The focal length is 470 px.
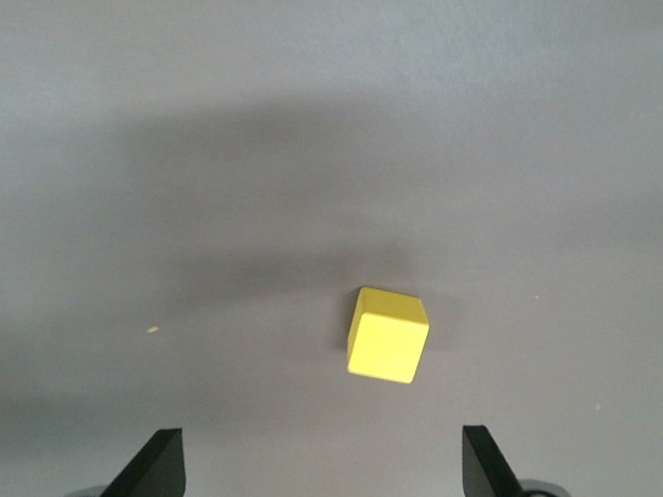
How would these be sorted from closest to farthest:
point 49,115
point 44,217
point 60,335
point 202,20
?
point 202,20 < point 49,115 < point 44,217 < point 60,335

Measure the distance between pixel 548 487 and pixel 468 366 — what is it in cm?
16.4

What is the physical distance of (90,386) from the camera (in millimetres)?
412

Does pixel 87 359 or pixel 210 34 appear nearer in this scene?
pixel 210 34

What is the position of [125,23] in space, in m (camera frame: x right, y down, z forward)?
(-0.134, -0.146, 0.316)

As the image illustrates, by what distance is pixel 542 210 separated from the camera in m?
0.344

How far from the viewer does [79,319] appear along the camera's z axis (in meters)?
0.390

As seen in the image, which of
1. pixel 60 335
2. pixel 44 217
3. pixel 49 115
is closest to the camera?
pixel 49 115

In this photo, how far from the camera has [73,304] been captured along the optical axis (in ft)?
1.267

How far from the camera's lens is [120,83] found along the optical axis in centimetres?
32.8

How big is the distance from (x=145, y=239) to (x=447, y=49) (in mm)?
256

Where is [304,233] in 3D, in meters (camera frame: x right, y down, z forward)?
(-0.020, -0.011, 0.359)

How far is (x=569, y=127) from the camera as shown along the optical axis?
324 millimetres

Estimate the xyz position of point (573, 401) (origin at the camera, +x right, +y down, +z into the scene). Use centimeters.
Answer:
(21.2, 13.4, 39.9)

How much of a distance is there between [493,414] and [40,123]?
1.388 feet

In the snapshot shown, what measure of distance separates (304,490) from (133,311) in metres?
0.231

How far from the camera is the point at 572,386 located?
0.394 metres

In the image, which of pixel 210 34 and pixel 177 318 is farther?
pixel 177 318

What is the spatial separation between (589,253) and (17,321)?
1.508 feet

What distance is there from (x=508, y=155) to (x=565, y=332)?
0.158 meters

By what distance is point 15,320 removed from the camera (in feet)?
1.289

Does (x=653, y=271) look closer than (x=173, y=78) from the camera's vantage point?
No

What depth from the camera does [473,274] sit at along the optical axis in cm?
36.4
